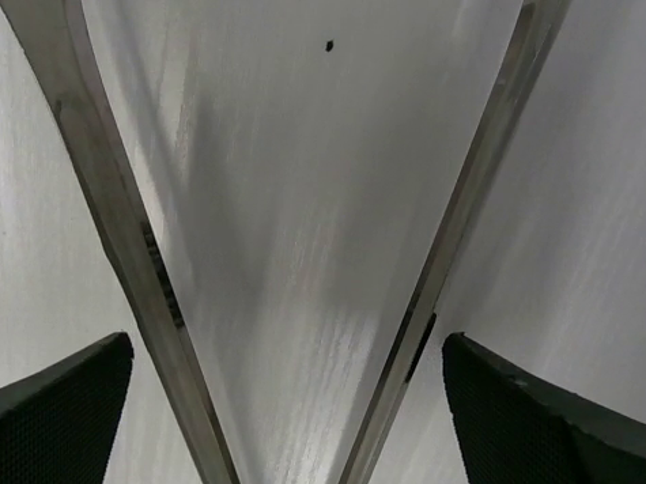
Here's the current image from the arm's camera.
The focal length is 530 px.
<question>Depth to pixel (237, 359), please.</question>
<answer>The depth is 15.7cm.</answer>
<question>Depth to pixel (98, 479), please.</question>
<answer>The depth is 11.9cm.</answer>
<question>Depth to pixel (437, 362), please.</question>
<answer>The depth is 15.4cm.</answer>
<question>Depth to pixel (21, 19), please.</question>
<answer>The depth is 12.5cm.</answer>
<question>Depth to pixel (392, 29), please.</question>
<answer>The depth is 12.4cm.</answer>
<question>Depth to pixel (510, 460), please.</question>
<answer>The depth is 10.3cm.</answer>
